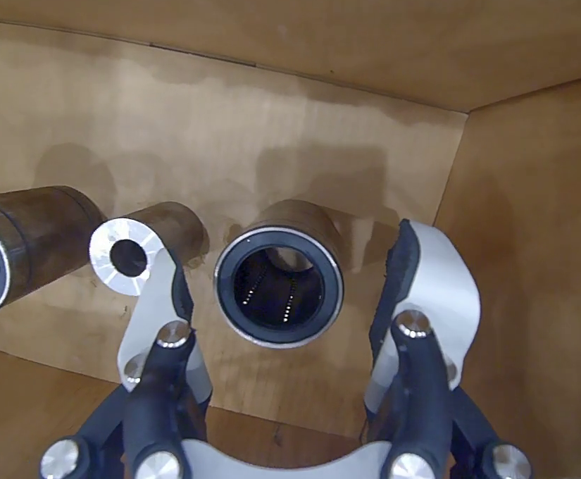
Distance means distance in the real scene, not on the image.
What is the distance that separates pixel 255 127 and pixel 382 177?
0.07m

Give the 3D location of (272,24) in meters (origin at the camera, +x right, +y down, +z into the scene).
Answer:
(-0.006, -0.071, 0.111)

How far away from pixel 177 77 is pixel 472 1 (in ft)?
0.50

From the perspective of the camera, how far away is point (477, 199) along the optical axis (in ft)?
0.47

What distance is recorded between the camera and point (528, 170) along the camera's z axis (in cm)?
11.0

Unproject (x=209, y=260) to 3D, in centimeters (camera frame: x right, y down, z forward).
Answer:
(-5.0, 1.3, 20.3)

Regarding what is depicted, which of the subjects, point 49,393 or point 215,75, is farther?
point 49,393

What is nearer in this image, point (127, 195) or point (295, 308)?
point (295, 308)

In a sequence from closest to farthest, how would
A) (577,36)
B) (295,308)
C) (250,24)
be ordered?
(577,36) < (250,24) < (295,308)

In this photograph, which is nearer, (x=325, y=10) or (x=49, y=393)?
(x=325, y=10)

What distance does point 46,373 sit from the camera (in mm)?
226

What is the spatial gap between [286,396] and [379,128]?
0.580ft

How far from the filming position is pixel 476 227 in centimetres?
13.9

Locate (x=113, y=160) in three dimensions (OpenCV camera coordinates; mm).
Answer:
(-102, -45, 193)

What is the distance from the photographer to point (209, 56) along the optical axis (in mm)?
173

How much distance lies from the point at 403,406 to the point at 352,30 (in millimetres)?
103

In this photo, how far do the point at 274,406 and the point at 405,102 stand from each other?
0.669 feet

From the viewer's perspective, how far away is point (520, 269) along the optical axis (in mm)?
105

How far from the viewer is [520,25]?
7.1 centimetres

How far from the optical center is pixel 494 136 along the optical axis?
5.44 inches

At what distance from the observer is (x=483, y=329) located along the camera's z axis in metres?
0.12

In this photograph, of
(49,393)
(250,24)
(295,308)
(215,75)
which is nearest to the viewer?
(250,24)

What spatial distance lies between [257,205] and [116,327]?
0.414 feet
